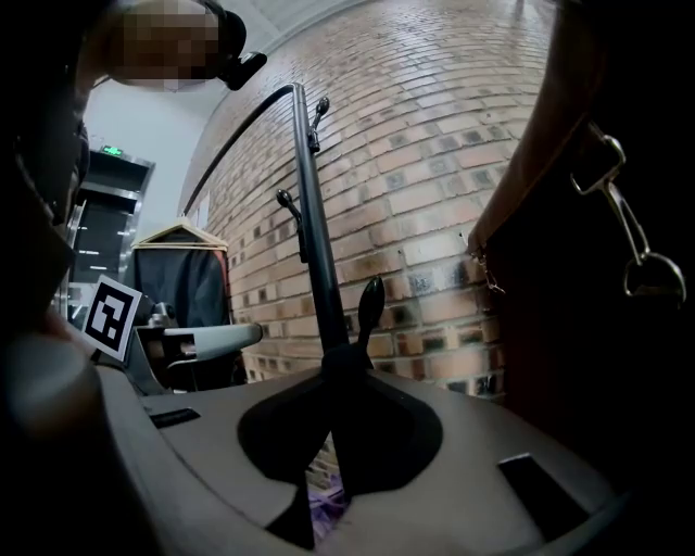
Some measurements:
- the hook seen at x=371, y=304 ↔ the rack seen at x=316, y=250 distance (mm): 71
- the surface at x=421, y=229 distance to camera (mm): 329
- the rack seen at x=316, y=250 z-depth (mm): 151
- the hook seen at x=371, y=304 camera depth (mm): 132
- the surface at x=404, y=361 camera distance (mm): 330
- the surface at x=264, y=299 depth (mm): 532
- lens-to-surface at x=382, y=315 distance (mm): 357
- farther from lens, the surface at x=402, y=194 or the surface at x=281, y=228: surface at x=281, y=228
